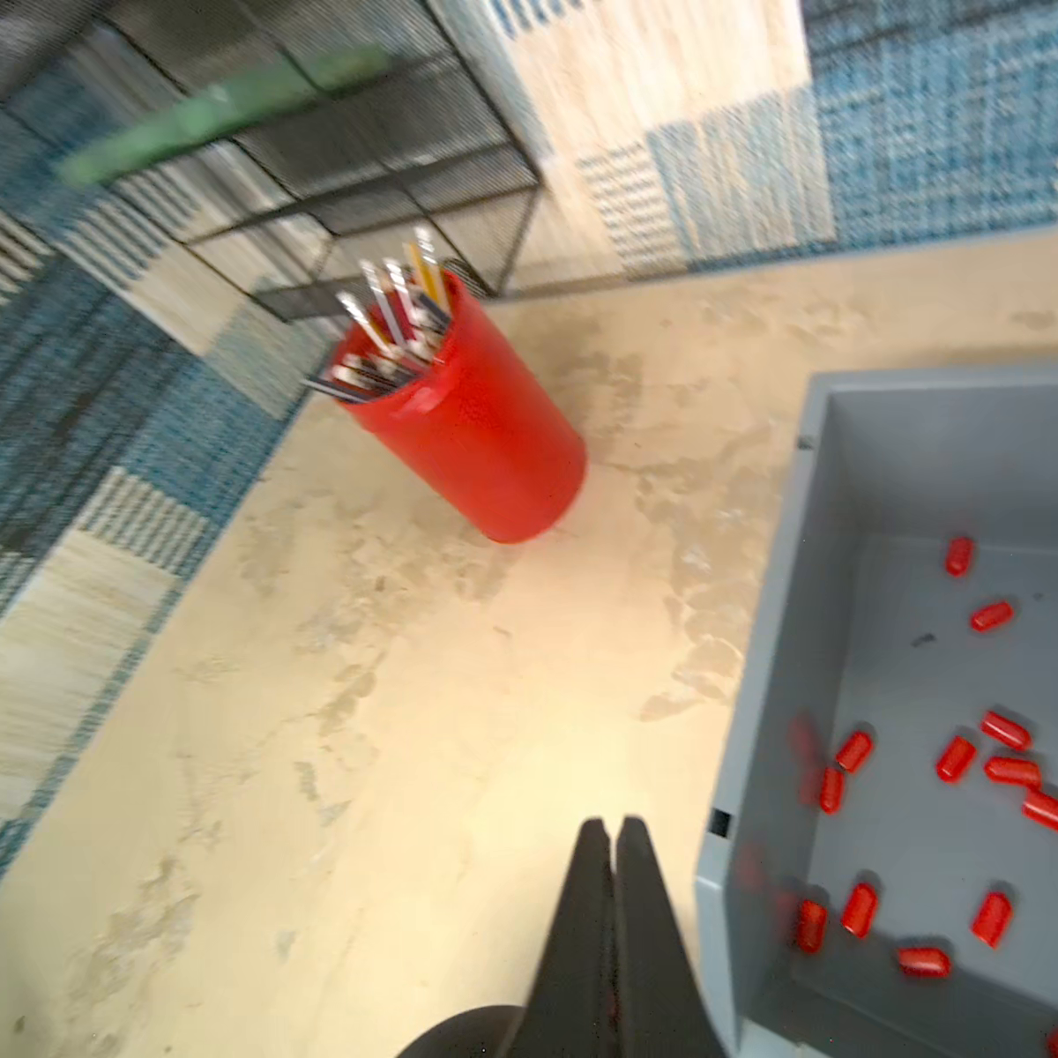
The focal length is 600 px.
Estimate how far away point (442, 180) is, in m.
0.561
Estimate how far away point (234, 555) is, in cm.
63.3
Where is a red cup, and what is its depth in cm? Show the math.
Location: (472, 424)
Endpoints: (426, 482), (526, 369)
Apparent size = sqrt((526 - 426)^2 + (482 - 369)^2) = 151 px
Physical size ≈ 9.6 cm
Distance = focal length * physical size / apparent size = 600 * 9.6 / 151 = 38.1 cm
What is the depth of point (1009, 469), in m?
0.260
